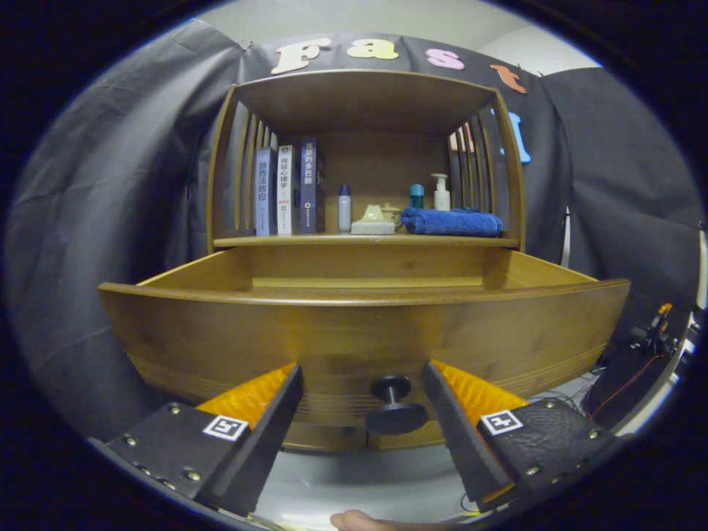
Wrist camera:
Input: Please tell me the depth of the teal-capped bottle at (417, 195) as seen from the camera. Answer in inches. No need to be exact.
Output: Depth: 23 in.
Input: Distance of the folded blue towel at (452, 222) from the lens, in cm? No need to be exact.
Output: Around 40 cm.
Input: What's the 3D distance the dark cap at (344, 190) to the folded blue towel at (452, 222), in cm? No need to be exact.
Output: The distance is about 32 cm.
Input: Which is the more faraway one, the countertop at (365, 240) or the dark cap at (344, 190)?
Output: That's the dark cap.
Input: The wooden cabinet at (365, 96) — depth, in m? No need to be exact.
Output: Close to 0.43 m.
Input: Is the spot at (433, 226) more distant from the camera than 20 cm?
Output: yep
